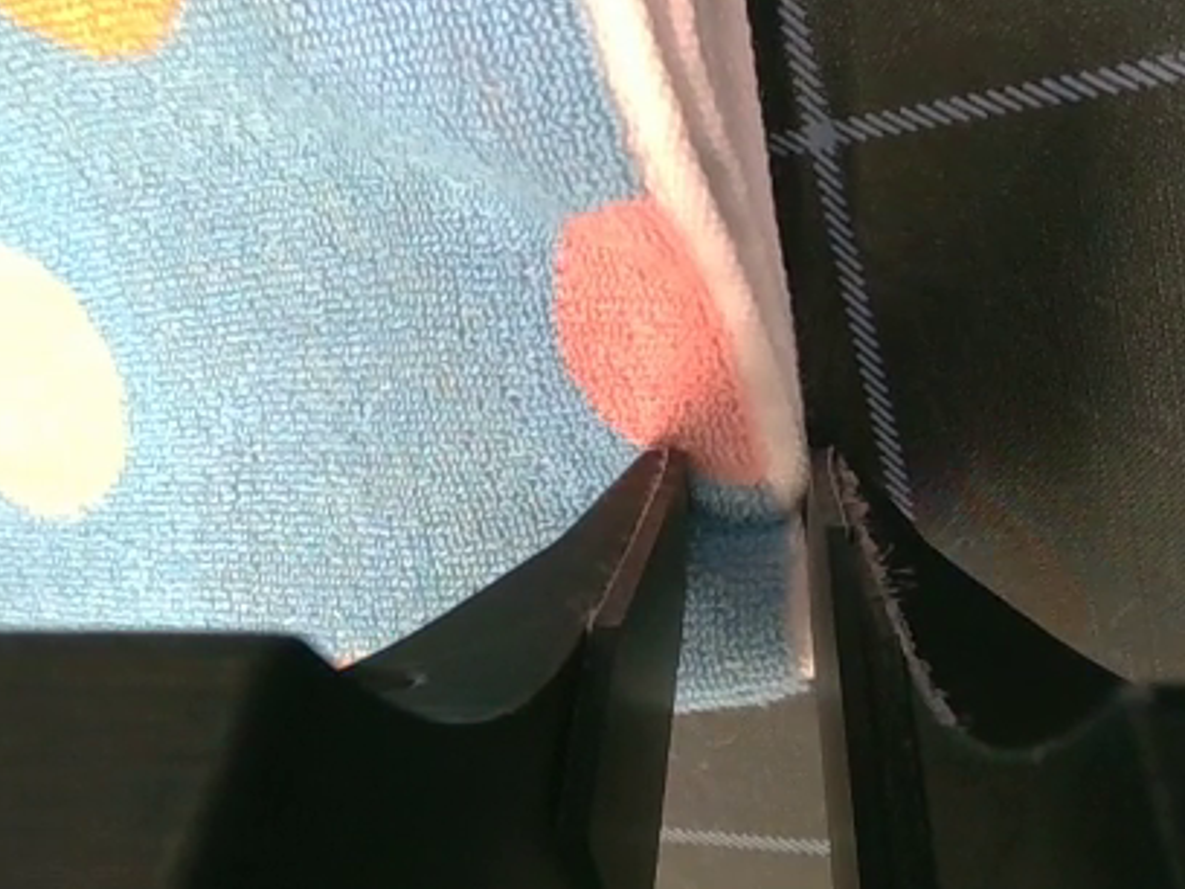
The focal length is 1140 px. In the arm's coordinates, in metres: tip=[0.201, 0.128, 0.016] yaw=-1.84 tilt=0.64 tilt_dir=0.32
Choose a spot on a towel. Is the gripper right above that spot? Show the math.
Towel: pixel (306, 207)
Spot straight below the gripper: (744, 487)
Error right in the image: about -0.056 m
Error up in the image: about 0.035 m
Image right, in the arm's axes = (cos(yaw), sin(yaw)) = (cos(-1.84), sin(-1.84)) = (-0.266, -0.964)
Image up, in the arm's axes = (-sin(yaw), cos(yaw)) = (0.964, -0.266)
Move = error right * image right + error up * image up = -0.056 * (-0.266, -0.964) + 0.035 * (0.964, -0.266) = (0.049, 0.045) m
Goal = tip + move = (0.201, 0.128) + (0.049, 0.045) = (0.250, 0.173) m
Length of the move = sqrt(0.049^2 + 0.045^2) = 0.067 m
Lined up (within 0.02 m)? 0.067 >= 0.02, so no
